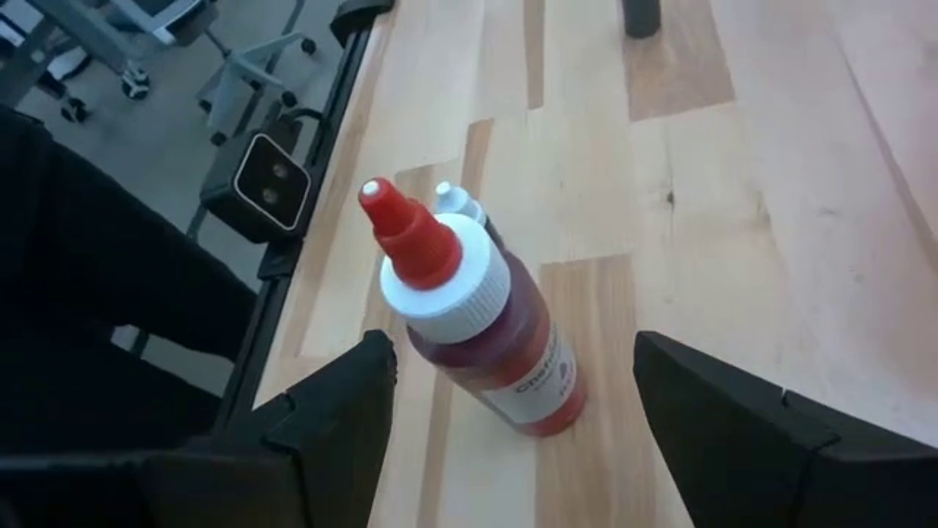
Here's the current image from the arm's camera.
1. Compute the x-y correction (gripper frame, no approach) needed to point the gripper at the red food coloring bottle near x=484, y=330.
left 0.008 metres, then up 0.004 metres
